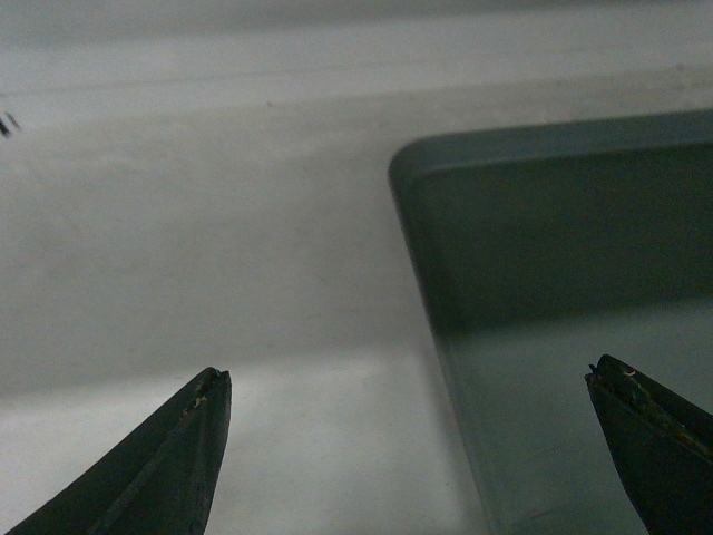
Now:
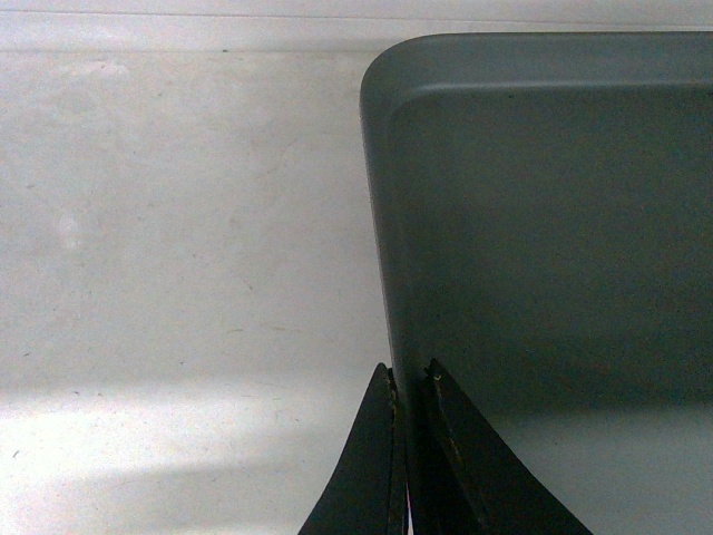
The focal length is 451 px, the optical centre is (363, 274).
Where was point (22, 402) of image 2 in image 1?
[133, 388]
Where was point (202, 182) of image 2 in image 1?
[265, 203]
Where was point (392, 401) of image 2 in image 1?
on the gripper
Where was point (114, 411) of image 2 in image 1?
hidden
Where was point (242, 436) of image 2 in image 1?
[334, 399]
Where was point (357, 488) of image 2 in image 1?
on the gripper
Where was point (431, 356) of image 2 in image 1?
on the gripper
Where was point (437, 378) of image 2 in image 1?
on the gripper
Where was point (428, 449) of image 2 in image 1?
on the gripper
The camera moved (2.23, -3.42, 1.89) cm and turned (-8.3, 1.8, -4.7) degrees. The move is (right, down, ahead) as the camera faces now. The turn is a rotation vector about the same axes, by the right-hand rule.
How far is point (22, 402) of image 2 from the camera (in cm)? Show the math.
In image 1: (133, 388)
Lens distortion: small
With the camera's turn undone = (133, 388) rotated by (8.3, -1.8, 4.7) degrees = (114, 302)
Shift in y = 302 - 402 = -100 px
Pixels from centre = 302 - 274 = 28 px
Depth = (focal length * move down - pixels from centre * move ahead) / shift = (451 * (-3.42) - 28 * 1.89) / (-100) = (-1542.42 - 52.92) / (-100) = -1595.34 / (-100) = 16.0 cm
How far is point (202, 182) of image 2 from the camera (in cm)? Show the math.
In image 1: (265, 203)
Lens distortion: small
With the camera's turn undone = (265, 203) rotated by (8.3, -1.8, 4.7) degrees = (255, 124)
Shift in y = 124 - 182 = -58 px
Pixels from centre = 124 - 274 = -150 px
Depth = (focal length * move down - pixels from centre * move ahead) / shift = (451 * (-3.42) - (-150) * 1.89) / (-58) = (-1542.42 - (-283.5)) / (-58) = -1258.92 / (-58) = 21.7 cm
